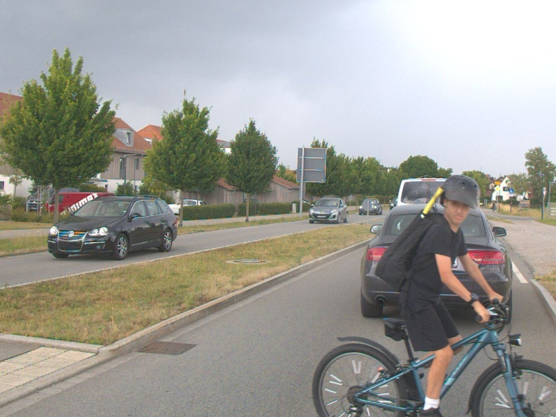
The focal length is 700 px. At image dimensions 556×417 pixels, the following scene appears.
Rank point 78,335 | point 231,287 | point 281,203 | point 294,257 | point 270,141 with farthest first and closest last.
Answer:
point 281,203 > point 270,141 > point 294,257 > point 231,287 > point 78,335

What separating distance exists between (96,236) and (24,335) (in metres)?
8.93

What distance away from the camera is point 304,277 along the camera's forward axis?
13116 mm

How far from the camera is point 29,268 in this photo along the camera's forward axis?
14.3 metres

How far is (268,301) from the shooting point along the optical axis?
33.2 ft

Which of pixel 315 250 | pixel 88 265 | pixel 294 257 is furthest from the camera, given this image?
pixel 315 250

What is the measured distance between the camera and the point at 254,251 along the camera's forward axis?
1811 centimetres

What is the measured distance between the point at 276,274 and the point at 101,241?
5.15m

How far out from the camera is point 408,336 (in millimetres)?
4037

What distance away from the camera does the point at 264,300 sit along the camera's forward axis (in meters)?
10.3

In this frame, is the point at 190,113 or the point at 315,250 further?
the point at 190,113

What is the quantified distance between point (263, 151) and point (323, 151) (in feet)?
38.5

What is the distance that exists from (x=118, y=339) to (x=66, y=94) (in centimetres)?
2062

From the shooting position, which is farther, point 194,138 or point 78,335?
point 194,138

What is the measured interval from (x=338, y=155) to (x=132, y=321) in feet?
218

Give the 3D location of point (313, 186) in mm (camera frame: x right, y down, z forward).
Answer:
(3598, -2115, 71997)

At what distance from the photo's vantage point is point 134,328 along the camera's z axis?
7736 mm

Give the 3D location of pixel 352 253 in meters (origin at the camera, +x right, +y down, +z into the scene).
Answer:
(1.96, 1.13, 18.44)

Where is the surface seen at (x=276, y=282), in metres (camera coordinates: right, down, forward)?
(-0.03, 1.20, 11.97)

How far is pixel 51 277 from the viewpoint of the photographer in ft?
41.9

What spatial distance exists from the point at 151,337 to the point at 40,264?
887 centimetres

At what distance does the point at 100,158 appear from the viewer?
87.8ft
